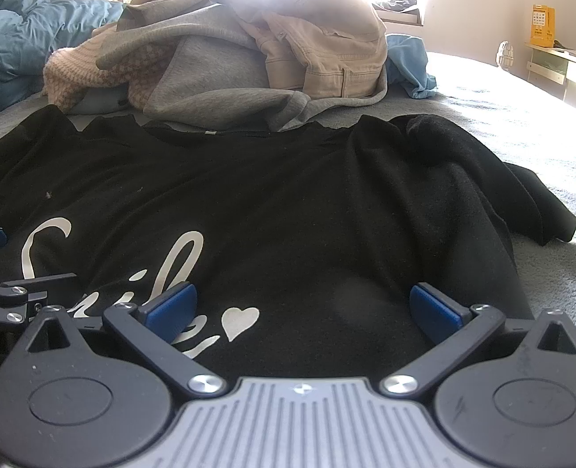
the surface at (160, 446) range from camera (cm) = 4
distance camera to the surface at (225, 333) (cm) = 12
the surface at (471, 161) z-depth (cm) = 17
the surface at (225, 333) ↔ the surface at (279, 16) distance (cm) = 37
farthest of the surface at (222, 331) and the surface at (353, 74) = surface at (353, 74)
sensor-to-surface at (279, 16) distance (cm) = 34
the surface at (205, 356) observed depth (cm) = 11
